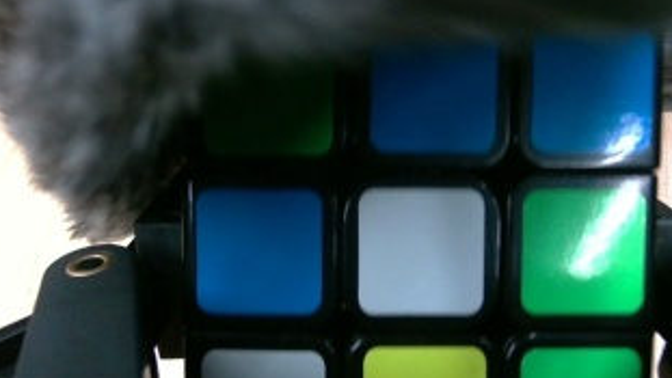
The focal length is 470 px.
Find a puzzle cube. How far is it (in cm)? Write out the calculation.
Location: (422, 249)
Endpoints: (186, 237), (651, 237)
Apparent size = 651 − 186 = 465 px
Real size ≈ 6.7 cm
Distance from the camera = focal length × real size ÷ apparent size = 470 × 6.7 ÷ 465 = 6.8 cm
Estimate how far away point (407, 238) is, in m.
0.067
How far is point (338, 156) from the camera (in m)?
0.068
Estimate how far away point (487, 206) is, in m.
0.067
